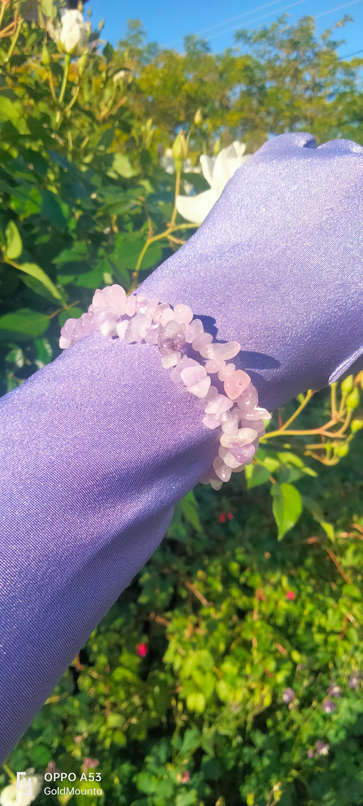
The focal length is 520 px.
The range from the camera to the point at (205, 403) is 207 mm.
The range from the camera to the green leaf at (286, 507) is 311 mm.
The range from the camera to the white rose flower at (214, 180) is 306 mm.
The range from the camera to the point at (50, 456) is 183 mm.
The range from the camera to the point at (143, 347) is 212 mm.
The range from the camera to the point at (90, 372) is 203 mm.
